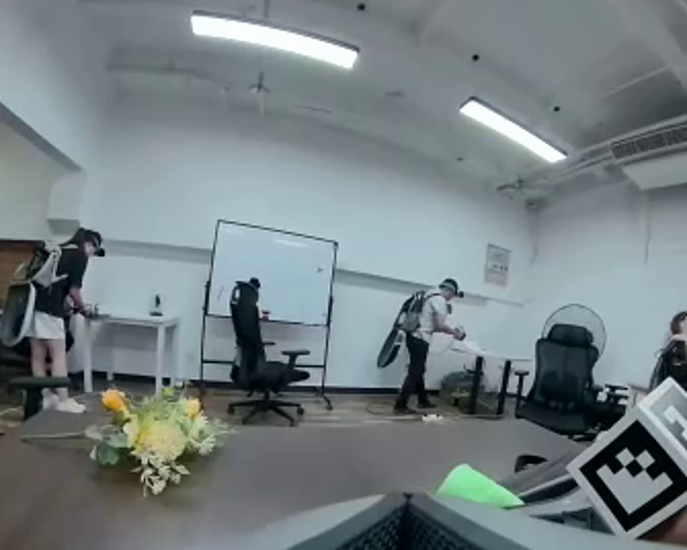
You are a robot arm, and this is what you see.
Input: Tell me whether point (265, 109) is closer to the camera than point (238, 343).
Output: No
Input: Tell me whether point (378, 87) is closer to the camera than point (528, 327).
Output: Yes
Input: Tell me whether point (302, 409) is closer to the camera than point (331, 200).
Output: Yes
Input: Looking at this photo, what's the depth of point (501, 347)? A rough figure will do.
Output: Approx. 13 feet
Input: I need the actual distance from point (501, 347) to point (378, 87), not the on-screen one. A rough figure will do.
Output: Approx. 12 feet
